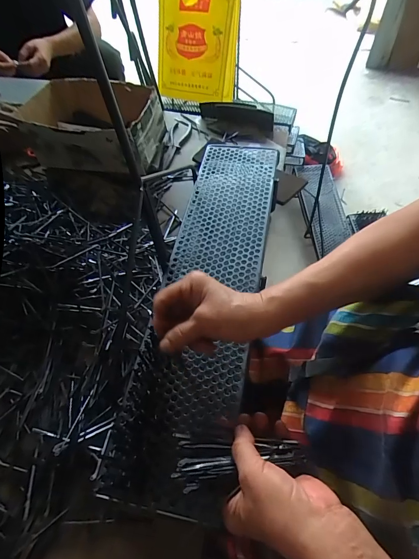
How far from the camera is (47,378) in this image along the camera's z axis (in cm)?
49.1

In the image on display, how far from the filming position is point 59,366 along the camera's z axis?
0.504 metres

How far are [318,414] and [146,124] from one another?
0.643 meters

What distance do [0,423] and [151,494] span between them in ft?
0.877

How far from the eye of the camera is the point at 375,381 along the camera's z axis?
1.034ft

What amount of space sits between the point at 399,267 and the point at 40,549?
52.5 cm

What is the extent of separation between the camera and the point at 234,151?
0.642m

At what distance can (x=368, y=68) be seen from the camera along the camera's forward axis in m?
1.924

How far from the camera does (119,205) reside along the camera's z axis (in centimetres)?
69.7

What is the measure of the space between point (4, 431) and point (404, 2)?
2.297 metres

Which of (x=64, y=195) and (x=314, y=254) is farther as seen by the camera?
(x=314, y=254)

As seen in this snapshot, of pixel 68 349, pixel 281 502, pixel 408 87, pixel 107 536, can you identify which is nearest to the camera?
pixel 281 502

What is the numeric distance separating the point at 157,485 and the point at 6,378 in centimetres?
30.0

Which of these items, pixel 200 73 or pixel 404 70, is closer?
pixel 200 73

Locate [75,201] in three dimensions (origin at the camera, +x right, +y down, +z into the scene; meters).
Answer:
(-0.286, -0.167, 0.692)

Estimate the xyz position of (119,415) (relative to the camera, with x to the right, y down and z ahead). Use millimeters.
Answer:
(-108, 162, 385)

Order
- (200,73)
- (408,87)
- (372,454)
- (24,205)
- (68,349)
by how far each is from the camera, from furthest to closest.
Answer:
(408,87)
(200,73)
(24,205)
(68,349)
(372,454)

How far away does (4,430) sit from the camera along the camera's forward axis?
0.459m

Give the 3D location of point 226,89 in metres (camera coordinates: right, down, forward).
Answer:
(0.064, -0.701, 1.197)

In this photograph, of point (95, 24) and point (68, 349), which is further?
point (95, 24)

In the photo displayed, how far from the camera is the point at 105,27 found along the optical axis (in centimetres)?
120.8

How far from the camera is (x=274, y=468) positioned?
27.2 centimetres

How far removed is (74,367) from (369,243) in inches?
17.60
